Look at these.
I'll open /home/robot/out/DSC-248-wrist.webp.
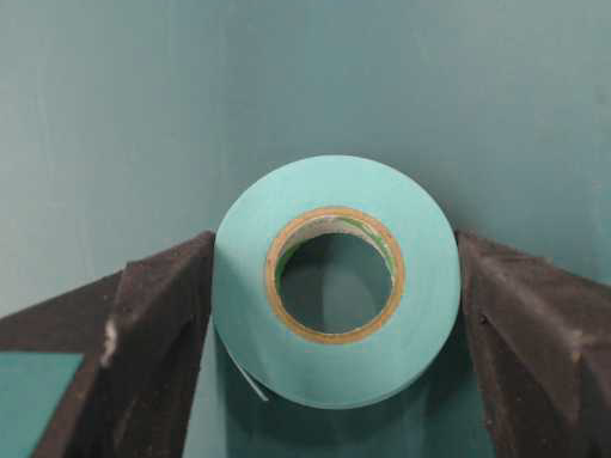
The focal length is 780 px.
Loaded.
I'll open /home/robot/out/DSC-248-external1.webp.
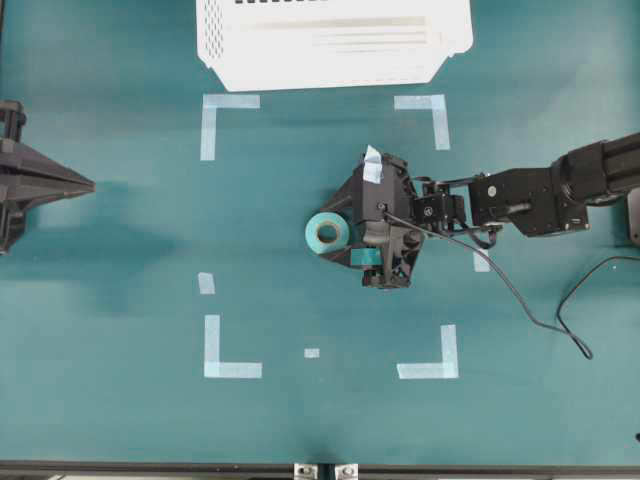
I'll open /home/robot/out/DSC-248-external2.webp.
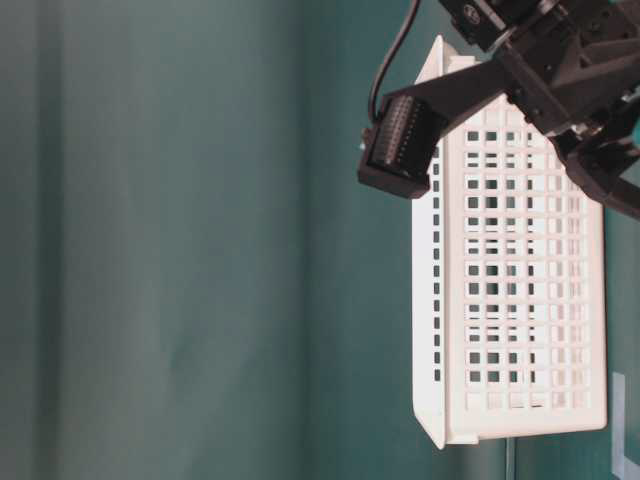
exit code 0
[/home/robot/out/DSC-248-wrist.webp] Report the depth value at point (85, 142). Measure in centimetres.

approximately 19.0 cm

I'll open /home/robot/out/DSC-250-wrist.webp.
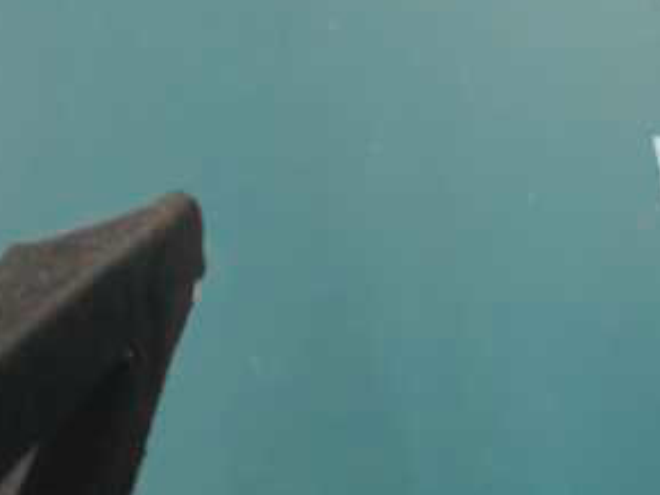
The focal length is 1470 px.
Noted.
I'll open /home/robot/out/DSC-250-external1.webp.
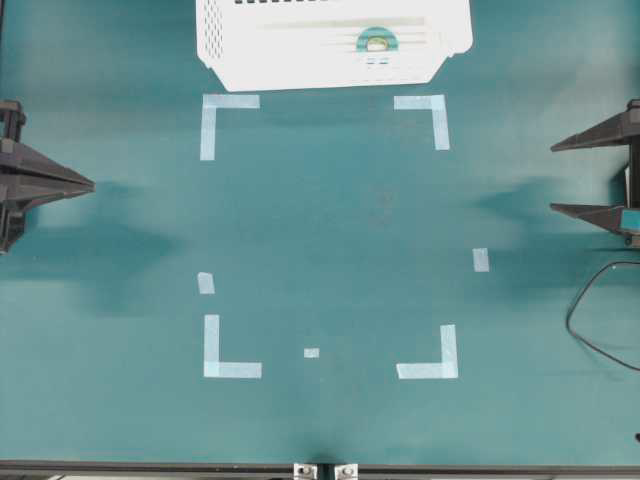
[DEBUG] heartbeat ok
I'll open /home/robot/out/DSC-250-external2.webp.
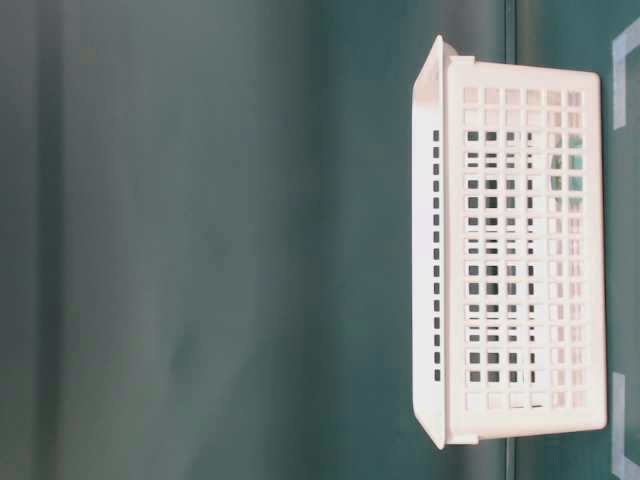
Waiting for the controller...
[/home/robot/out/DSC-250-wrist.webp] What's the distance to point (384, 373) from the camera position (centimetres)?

approximately 28.5 cm

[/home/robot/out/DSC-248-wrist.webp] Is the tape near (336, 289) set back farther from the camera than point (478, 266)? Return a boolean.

true

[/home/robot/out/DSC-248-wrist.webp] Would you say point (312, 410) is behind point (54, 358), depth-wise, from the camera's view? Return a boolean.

true

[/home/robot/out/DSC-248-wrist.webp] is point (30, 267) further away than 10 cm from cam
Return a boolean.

true

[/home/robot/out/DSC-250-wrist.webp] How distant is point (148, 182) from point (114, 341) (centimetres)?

approximately 18.2 cm

